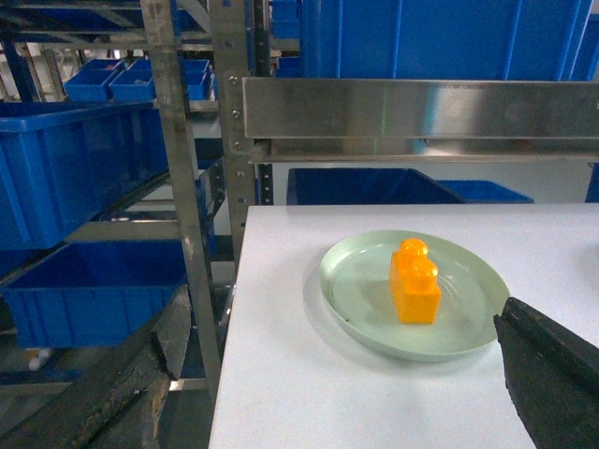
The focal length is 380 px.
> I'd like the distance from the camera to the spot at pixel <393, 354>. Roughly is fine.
It's 30 centimeters away.
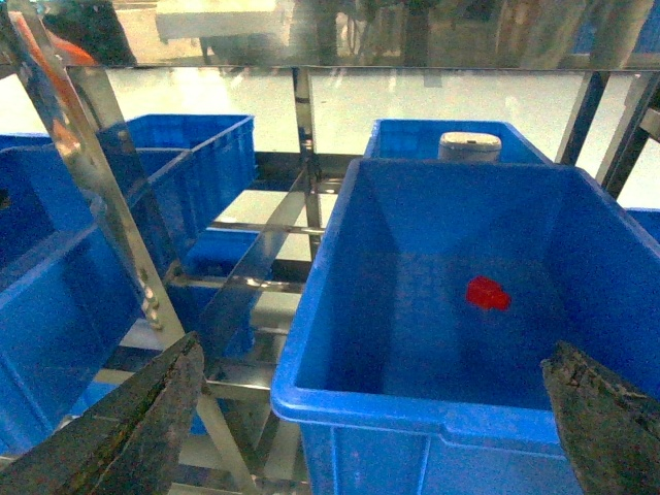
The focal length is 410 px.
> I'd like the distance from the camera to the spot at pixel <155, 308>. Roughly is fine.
It's 42 centimeters away.
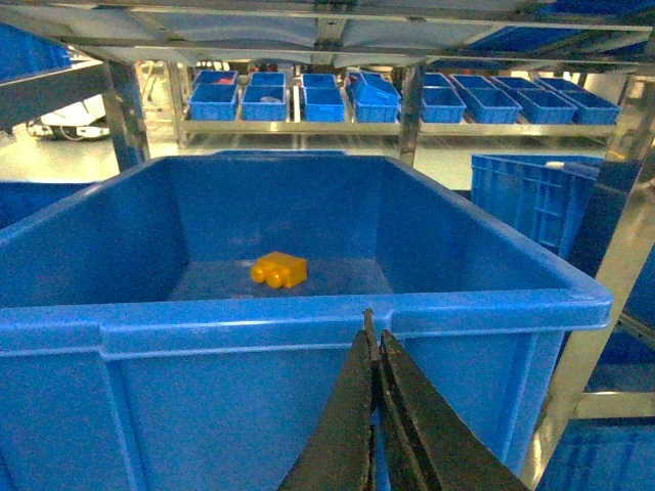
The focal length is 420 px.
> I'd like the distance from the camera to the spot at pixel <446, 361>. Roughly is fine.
It's 20 centimeters away.
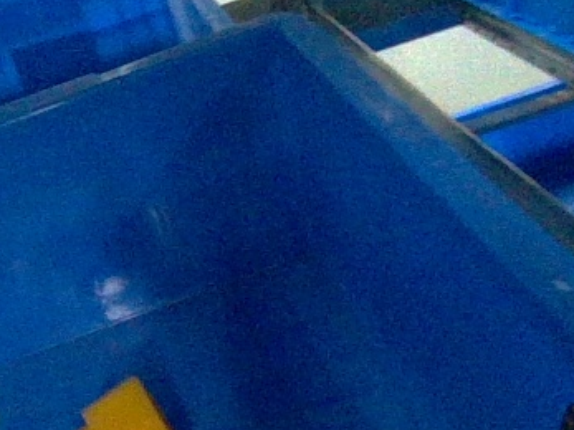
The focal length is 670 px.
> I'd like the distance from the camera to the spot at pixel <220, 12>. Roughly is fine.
It's 47 centimeters away.
